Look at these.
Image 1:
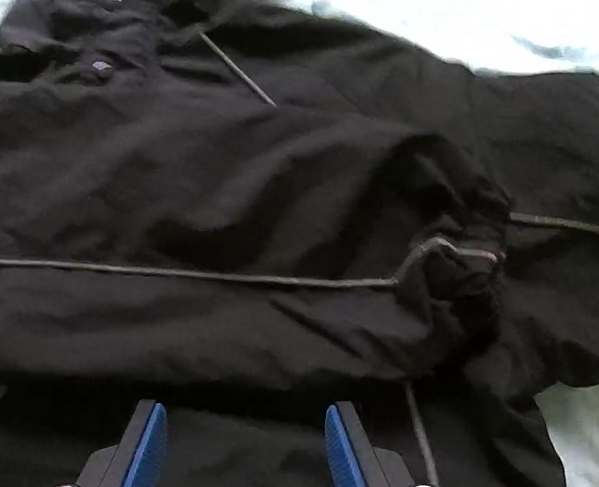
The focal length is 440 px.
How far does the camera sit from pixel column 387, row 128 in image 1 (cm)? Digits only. 24.2
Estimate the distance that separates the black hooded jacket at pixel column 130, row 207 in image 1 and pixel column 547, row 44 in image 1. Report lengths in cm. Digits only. 36.8
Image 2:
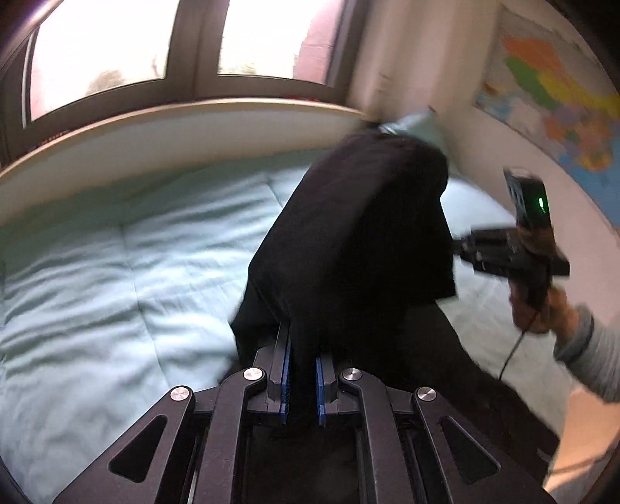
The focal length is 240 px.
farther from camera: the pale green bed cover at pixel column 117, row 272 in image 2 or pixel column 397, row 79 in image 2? pixel column 397, row 79 in image 2
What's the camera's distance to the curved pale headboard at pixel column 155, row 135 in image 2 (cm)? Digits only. 40.8
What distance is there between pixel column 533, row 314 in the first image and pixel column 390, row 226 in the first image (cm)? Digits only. 9.0
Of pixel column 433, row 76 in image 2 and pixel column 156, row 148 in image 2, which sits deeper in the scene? pixel column 433, row 76 in image 2
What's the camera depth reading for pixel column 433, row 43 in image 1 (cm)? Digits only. 32.6
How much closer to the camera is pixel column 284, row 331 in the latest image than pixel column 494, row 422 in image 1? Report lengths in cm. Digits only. 8.9
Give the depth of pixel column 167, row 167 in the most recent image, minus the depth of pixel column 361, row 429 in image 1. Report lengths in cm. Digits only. 38.0
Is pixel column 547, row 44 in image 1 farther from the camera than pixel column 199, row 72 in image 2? No
